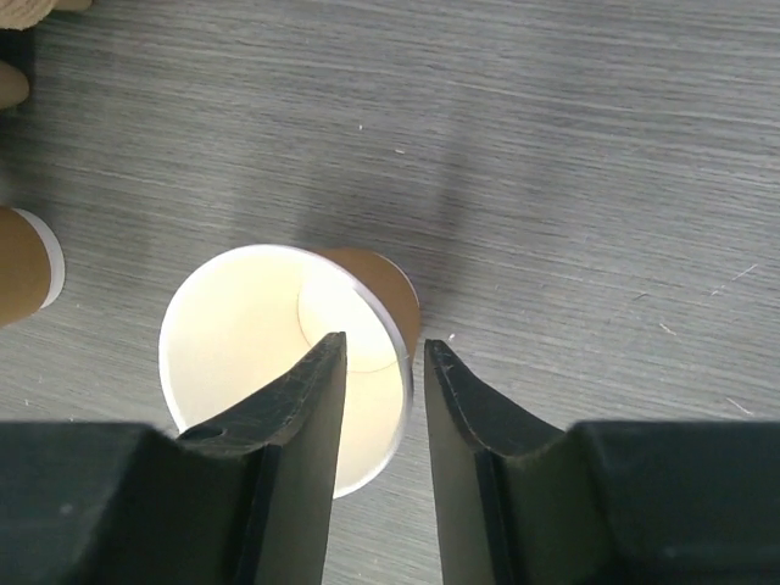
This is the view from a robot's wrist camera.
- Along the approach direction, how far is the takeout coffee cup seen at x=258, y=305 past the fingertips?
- 3.8 centimeters
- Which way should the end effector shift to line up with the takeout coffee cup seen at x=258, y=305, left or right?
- left
